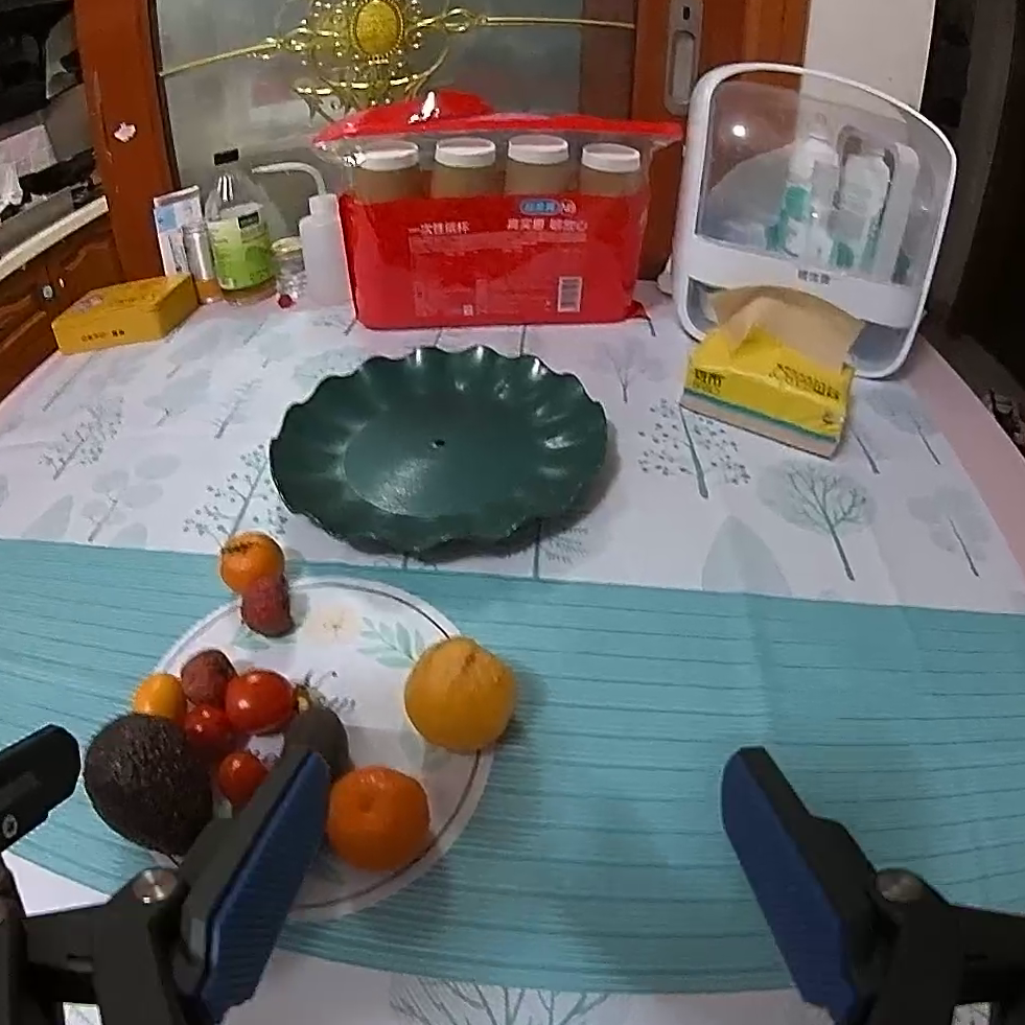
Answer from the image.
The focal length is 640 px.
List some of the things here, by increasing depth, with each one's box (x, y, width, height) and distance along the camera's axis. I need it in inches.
1. dark avocado: [83, 714, 129, 142], 9.1 in
2. red cherry tomato: [216, 750, 53, 58], 10.4 in
3. red cherry tomato: [183, 704, 51, 54], 11.2 in
4. red cherry tomato: [226, 669, 71, 67], 11.6 in
5. brown lychee: [180, 649, 57, 58], 11.7 in
6. white plate: [159, 576, 332, 345], 13.6 in
7. dark green scalloped plate: [270, 347, 337, 208], 17.9 in
8. yellow tissue pack: [681, 286, 181, 172], 18.0 in
9. white bottle storage box: [672, 63, 284, 315], 19.3 in
10. red plastic package: [315, 92, 365, 237], 19.6 in
11. yellow box: [52, 275, 145, 78], 23.5 in
12. clear green-label bottle: [208, 204, 65, 86], 24.3 in

